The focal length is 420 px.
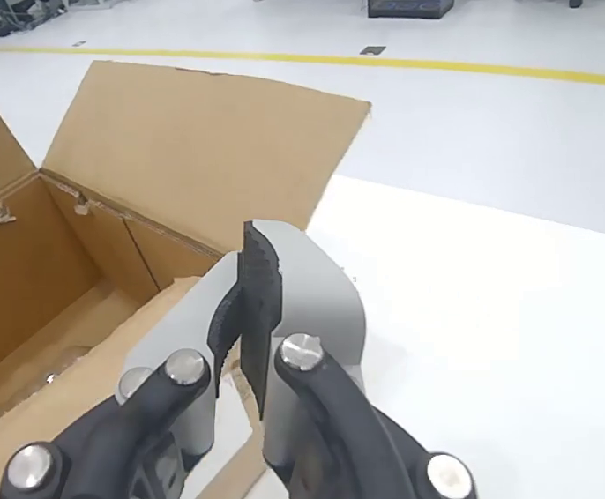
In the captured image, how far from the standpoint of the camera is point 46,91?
8.929 ft

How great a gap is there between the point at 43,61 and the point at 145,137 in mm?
3777

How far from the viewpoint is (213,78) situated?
0.985 ft

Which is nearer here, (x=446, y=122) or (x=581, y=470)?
(x=581, y=470)

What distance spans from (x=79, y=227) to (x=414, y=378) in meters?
0.349

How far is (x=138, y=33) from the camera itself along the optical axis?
10.754 ft

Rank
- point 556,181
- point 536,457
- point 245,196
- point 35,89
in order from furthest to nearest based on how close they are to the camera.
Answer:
point 35,89, point 556,181, point 536,457, point 245,196

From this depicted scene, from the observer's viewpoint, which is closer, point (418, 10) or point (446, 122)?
point (446, 122)

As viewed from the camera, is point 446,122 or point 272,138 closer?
point 272,138

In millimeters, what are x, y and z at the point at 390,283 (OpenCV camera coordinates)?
(84, 35, 435)

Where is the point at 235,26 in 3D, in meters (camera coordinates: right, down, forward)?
(-0.500, -1.617, 3.029)

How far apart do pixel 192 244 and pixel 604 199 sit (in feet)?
4.820

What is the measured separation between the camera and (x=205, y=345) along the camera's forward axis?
92 mm

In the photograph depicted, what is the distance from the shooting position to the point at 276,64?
7.938ft

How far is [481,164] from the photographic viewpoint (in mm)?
1549

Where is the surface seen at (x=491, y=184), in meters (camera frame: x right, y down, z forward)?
(0.618, -0.211, 1.470)

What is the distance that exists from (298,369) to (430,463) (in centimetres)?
2.8

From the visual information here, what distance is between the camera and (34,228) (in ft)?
1.323

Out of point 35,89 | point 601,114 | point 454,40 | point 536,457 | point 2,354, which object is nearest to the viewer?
point 536,457

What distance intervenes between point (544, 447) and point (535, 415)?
0.076ft

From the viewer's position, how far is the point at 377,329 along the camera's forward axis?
15.65 inches

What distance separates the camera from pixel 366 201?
0.527 metres

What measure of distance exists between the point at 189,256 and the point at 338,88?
2003mm
